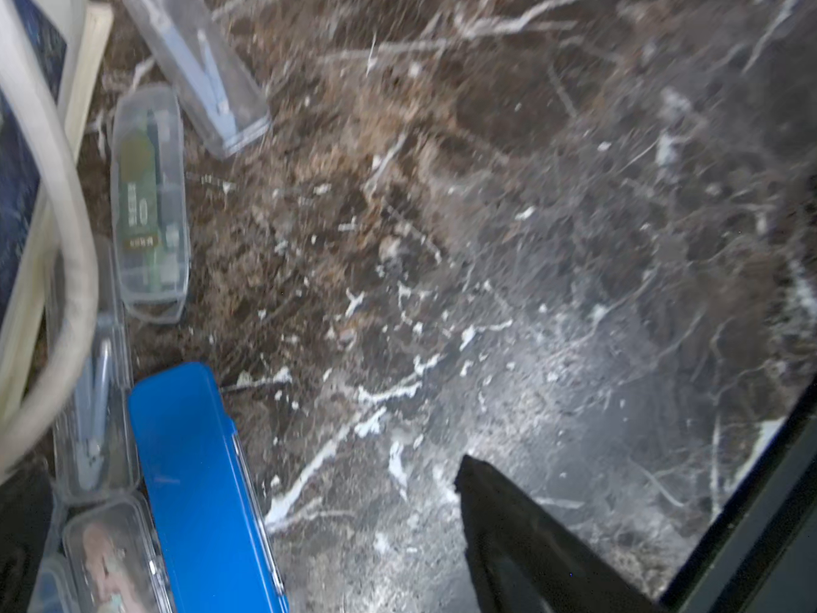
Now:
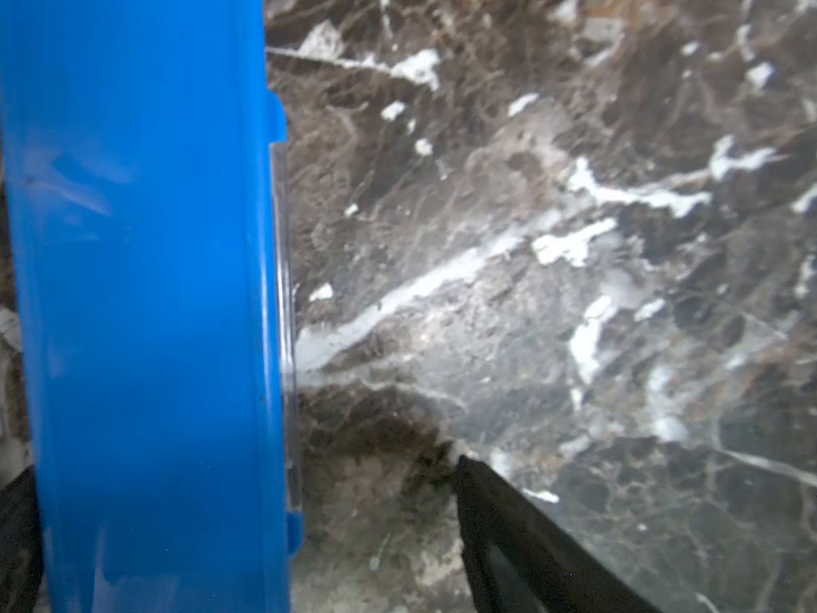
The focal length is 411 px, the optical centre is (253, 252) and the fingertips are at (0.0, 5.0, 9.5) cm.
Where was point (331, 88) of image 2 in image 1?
[252, 395]
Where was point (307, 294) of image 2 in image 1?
[269, 484]
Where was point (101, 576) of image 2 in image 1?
out of view
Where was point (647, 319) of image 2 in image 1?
[419, 446]
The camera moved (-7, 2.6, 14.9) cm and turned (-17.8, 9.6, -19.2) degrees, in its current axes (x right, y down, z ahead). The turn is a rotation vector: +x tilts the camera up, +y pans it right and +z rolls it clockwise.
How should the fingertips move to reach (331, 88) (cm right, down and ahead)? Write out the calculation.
Match in image 1: (252, 395)
Lens distortion: small
With the camera's turn undone = (252, 395) rotated by (17.8, -9.6, 19.2) degrees = (160, 246)
Shift in x = 160 − 331 = -171 px
Pixels from centre = 160 − 253 = -93 px
Depth = (focal length × move right − pixels from centre × move ahead) / shift = (411 × (-7) − (-93) × 14.9) / (-171) = (-2877 − (-1385.7)) / (-171) = -1491.3 / (-171) = 8.7 cm
Right of the camera ≈ 1.6 cm
Down from the camera ≈ -3.3 cm
From the fingertips = (right, down, depth) − fingertips = (1.6, -3.3, 8.7) − (0.0, 5.0, 9.5) = (1.6, -8.3, -0.8) cm
Between the fingers? no
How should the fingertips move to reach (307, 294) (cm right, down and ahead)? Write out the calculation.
Match in image 1: (269, 484)
Lens distortion: small
With the camera's turn undone = (269, 484) rotated by (17.8, -9.6, 19.2) degrees = (152, 324)
Shift in x = 152 − 307 = -155 px
Pixels from centre = 152 − 253 = -101 px
Depth = (focal length × move right − pixels from centre × move ahead) / shift = (411 × (-7) − (-101) × 14.9) / (-155) = (-2877 − (-1504.9)) / (-155) = -1372.1 / (-155) = 8.9 cm
Right of the camera = (x − centre x) × depth / focal length = (307 − 253) × 8.9 / 411 = 1.2 cm
Down from the camera = (y − centre y) × depth / focal length = (294 − 252) × 8.9 / 411 = 0.9 cm
From the fingertips = (right, down, depth) − fingertips = (1.2, 0.9, 8.9) − (0.0, 5.0, 9.5) = (1.2, -4.1, -0.6) cm
Between the fingers? no
